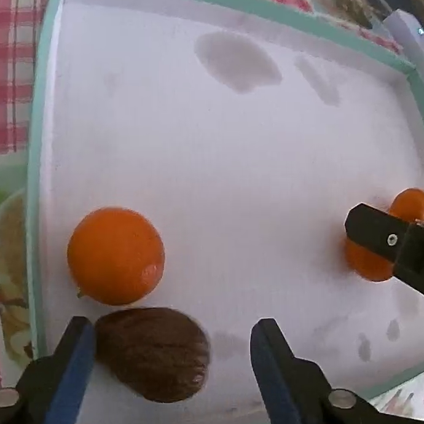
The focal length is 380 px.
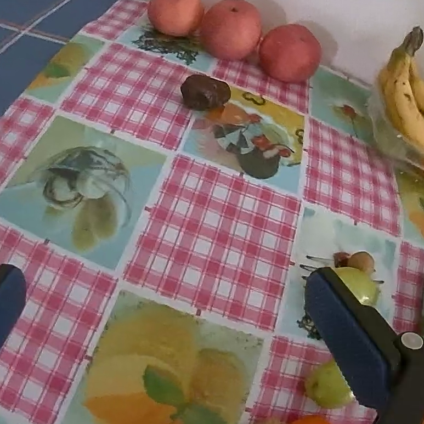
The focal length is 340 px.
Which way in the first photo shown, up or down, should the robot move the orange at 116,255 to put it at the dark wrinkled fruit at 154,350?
Down
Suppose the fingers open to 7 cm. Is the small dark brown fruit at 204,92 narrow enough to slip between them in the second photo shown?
Yes
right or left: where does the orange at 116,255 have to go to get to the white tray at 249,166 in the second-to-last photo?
Right
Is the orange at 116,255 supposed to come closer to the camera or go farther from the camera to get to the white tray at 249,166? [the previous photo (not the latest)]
Farther
